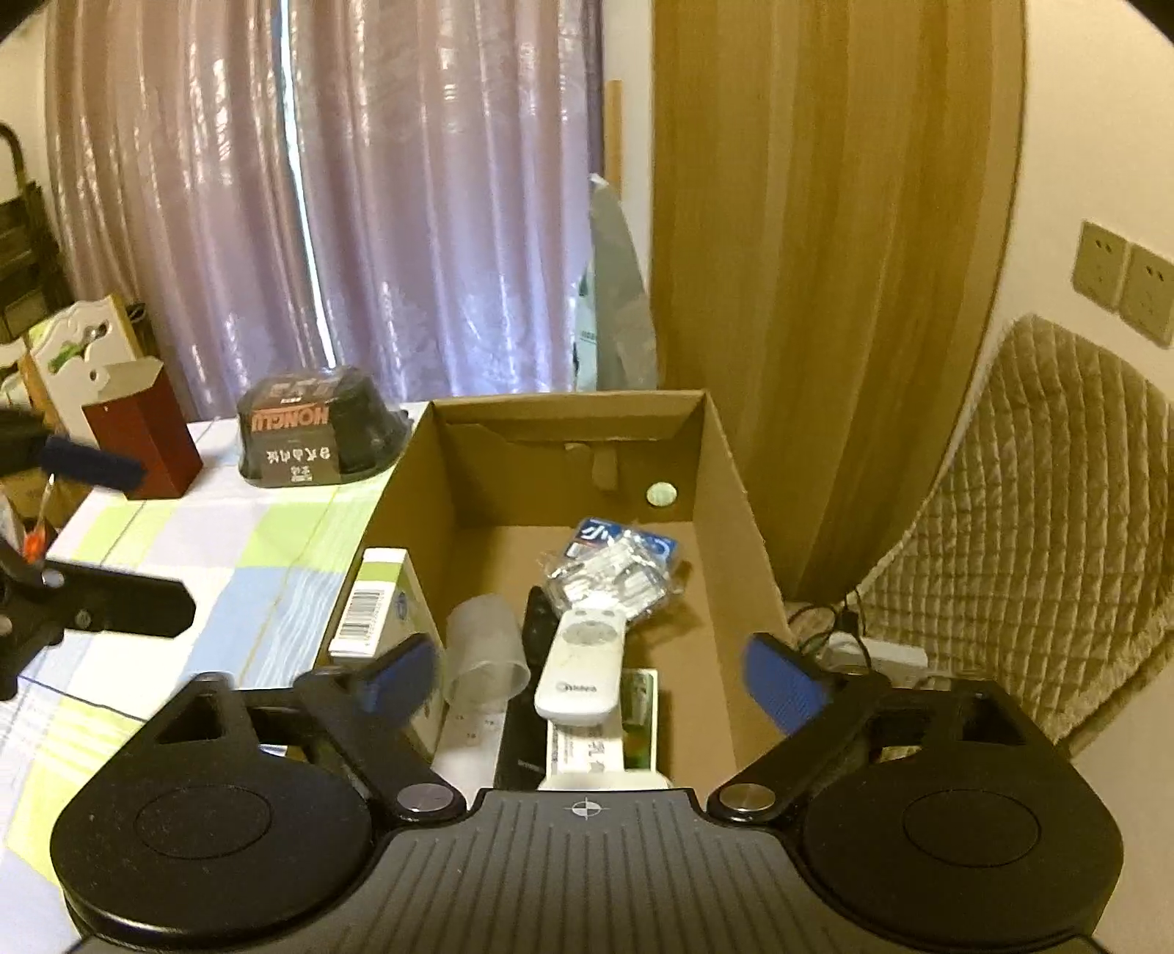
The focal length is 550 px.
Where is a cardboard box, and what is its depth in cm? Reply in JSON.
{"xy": [495, 481], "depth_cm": 44.1}
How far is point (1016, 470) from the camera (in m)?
0.50
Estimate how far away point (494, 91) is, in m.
1.03
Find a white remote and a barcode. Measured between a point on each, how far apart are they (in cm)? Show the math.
White remote: at (577, 690), depth ≈ 25.9 cm
Barcode: at (365, 604), depth ≈ 24.9 cm
Offset across the image ≈ 11.1 cm
Depth offset = 25.9 - 24.9 = 1.0 cm
Total distance = √(offset across the image² + depth offset²) = √(11.1² + 1.0²) = 11.1 cm
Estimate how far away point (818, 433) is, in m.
0.72
